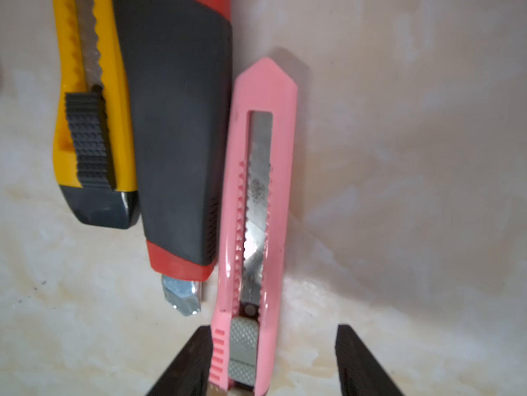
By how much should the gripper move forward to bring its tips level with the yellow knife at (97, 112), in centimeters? 3.1 centimeters
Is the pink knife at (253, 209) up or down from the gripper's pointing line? up
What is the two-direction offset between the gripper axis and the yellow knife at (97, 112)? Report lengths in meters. 0.066 meters left, then 0.077 meters up
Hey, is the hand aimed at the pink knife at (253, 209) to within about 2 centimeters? no
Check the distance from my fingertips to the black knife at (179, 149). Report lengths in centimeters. 7.9 centimeters
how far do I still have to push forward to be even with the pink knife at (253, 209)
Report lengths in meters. 0.028 meters
